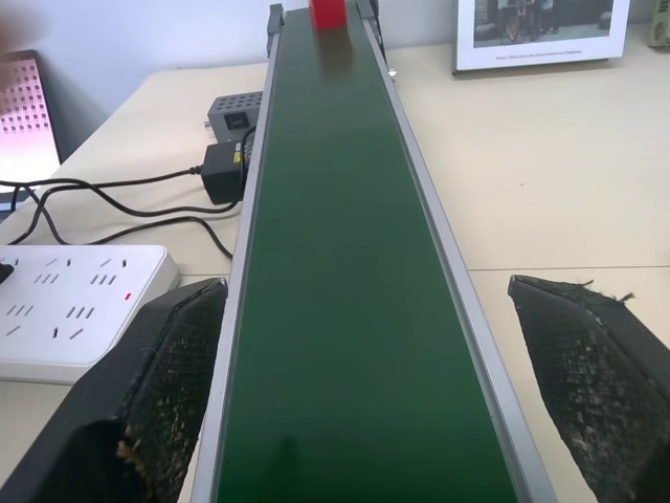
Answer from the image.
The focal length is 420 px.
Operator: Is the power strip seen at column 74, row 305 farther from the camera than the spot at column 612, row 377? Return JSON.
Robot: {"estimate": true}
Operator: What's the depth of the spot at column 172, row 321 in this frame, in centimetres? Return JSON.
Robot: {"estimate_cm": 7}
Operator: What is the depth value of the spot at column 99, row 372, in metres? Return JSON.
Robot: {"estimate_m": 0.06}
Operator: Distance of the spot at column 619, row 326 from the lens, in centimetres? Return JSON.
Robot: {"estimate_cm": 7}
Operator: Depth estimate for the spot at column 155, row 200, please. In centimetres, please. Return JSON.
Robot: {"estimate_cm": 38}
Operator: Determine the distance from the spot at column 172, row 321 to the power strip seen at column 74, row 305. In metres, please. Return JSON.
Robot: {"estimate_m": 0.23}
